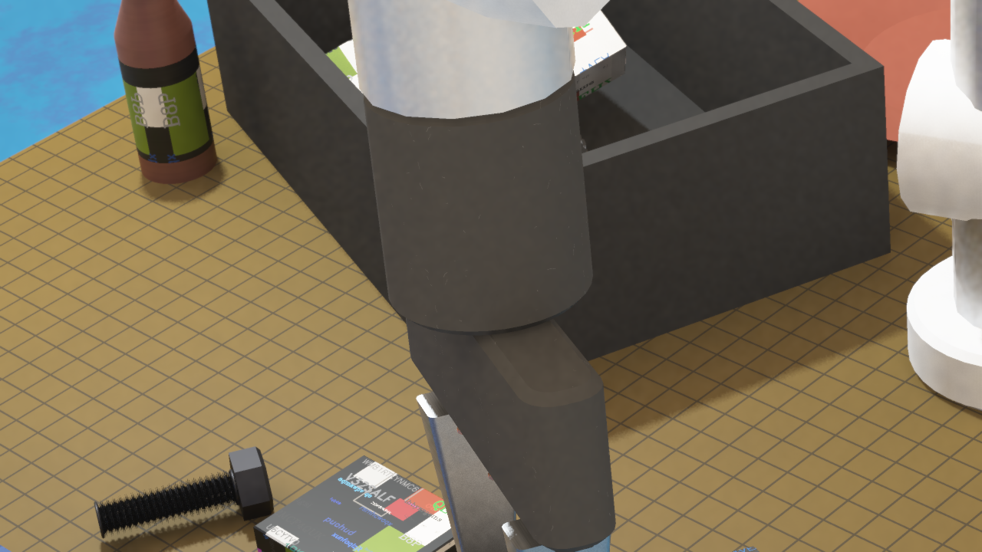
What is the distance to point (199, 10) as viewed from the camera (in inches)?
143.15

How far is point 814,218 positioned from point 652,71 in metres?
0.264

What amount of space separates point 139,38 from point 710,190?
1.256ft

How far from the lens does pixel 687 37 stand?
1.714 m

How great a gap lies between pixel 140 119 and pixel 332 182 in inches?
6.20

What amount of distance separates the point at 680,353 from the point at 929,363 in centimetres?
14.0

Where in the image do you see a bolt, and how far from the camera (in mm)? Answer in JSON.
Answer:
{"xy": [196, 495], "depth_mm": 1424}

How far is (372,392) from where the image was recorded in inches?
59.75

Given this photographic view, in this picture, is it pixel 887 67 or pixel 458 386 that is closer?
pixel 458 386

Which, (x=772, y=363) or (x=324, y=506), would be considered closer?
(x=324, y=506)

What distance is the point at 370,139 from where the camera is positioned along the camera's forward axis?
0.887 meters

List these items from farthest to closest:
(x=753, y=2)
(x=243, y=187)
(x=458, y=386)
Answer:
(x=243, y=187), (x=753, y=2), (x=458, y=386)

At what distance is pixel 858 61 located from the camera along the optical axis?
4.986 feet

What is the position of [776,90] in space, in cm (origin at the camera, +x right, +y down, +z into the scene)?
(15.3, -9.9, 150.3)

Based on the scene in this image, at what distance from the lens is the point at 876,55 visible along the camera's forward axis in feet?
5.772

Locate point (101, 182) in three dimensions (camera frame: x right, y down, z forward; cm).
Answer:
(-24.1, -5.8, 174.0)

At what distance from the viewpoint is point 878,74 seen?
151.4 centimetres

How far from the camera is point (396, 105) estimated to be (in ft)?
2.838
